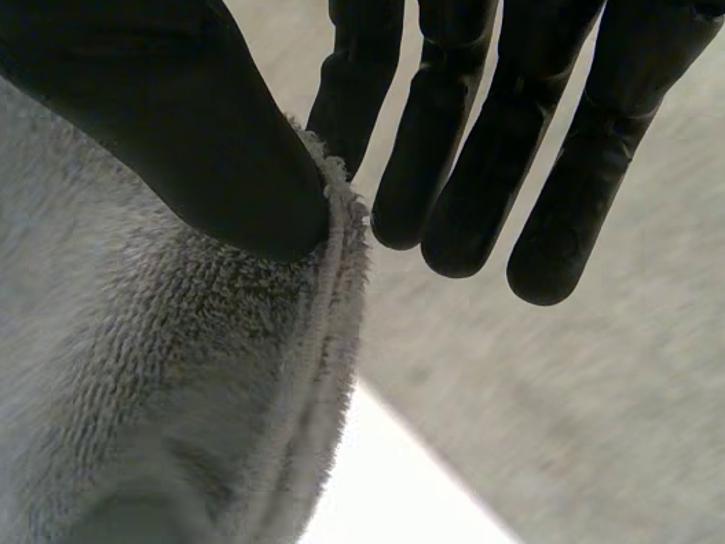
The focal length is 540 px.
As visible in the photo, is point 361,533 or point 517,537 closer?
point 361,533

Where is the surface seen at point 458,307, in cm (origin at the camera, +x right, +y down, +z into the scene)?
(13.2, 4.9, 74.0)

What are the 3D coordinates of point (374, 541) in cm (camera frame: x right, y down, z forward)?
(1.3, 27.4, 54.1)

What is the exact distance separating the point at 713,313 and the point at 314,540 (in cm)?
50.3

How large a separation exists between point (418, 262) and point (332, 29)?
37.2 centimetres

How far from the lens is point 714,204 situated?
60.4 cm

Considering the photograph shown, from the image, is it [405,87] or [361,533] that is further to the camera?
[405,87]

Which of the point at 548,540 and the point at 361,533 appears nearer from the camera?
the point at 361,533

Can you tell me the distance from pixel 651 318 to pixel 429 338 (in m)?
0.282

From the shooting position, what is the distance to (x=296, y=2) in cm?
84.2

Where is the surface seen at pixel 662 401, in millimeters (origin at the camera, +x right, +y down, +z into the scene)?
(359, 155, 631)

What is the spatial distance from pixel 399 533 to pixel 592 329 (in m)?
0.336

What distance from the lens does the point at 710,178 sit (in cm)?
60.5

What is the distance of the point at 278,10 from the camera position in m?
0.857

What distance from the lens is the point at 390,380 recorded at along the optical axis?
78.9cm

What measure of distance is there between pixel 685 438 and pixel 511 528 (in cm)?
25.3

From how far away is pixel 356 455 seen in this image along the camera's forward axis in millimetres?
643

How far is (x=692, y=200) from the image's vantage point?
0.613m

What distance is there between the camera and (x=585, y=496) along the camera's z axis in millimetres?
672

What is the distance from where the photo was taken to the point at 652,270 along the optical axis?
2.075 feet

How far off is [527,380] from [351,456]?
0.250 m
